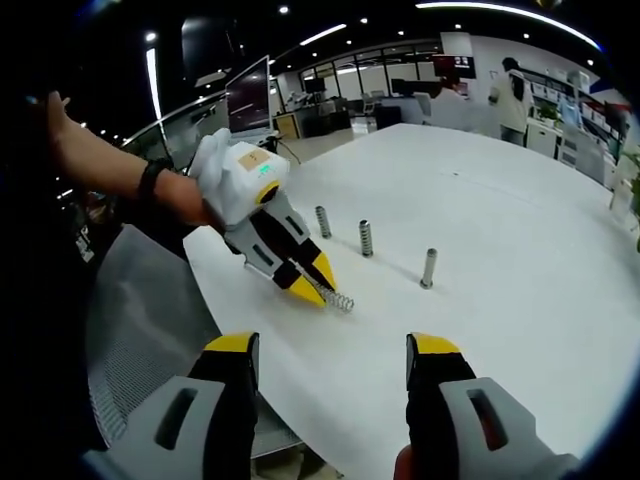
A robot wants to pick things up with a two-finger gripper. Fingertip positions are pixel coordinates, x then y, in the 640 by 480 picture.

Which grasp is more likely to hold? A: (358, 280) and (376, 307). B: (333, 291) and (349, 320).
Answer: B

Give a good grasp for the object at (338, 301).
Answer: [[325, 302], [358, 306]]

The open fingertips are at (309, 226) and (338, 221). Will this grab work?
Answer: Yes

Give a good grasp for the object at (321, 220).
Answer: [[312, 232], [333, 215]]

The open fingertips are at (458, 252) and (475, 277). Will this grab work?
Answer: No

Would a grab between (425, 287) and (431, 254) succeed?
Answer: Yes

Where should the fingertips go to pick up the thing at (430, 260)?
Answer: [[413, 267], [444, 272]]

